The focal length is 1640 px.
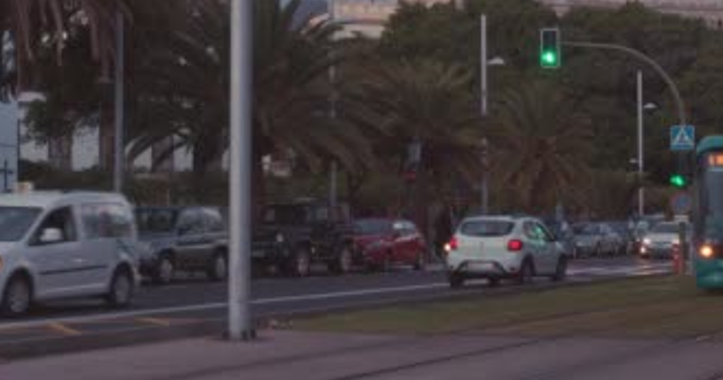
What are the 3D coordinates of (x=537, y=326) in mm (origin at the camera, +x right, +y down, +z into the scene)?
(2498, 1937, 23287)

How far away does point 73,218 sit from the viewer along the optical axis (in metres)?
26.4

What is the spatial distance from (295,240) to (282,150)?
414cm

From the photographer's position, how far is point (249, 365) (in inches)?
700

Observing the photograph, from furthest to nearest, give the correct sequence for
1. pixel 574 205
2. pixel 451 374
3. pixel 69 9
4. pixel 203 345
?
1. pixel 574 205
2. pixel 69 9
3. pixel 203 345
4. pixel 451 374

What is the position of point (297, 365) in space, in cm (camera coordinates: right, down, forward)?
(-68, 188, 1773)

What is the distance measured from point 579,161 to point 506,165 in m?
3.28

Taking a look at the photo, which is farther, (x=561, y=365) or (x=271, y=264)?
(x=271, y=264)

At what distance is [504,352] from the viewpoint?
19213mm

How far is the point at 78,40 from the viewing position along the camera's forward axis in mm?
39957

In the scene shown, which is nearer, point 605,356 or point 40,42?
point 605,356

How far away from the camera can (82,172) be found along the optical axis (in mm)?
80175

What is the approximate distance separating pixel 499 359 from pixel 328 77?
99.1ft

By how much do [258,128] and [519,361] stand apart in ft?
91.9

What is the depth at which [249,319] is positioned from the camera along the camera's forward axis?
21.1m

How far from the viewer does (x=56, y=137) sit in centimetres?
5709

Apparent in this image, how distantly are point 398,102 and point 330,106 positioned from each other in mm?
10599

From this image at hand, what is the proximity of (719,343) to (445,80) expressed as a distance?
128 ft

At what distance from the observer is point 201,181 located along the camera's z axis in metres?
47.9

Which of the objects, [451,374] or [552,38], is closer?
[451,374]

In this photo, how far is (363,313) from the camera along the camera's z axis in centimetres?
2583

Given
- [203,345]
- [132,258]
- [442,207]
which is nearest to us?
[203,345]

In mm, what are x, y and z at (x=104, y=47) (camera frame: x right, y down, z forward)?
(-5625, -3134, 36212)
